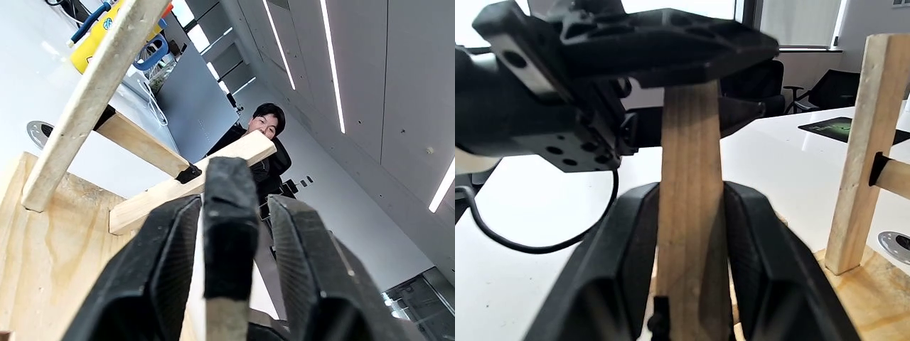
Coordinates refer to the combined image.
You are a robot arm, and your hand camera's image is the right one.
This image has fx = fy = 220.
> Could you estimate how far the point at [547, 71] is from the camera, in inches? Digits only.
3.3
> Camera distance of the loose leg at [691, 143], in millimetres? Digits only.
103
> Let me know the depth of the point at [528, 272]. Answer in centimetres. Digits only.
24.8
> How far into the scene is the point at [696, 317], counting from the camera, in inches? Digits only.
3.0
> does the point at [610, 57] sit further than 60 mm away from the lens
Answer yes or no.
yes
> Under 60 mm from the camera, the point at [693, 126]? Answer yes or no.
no
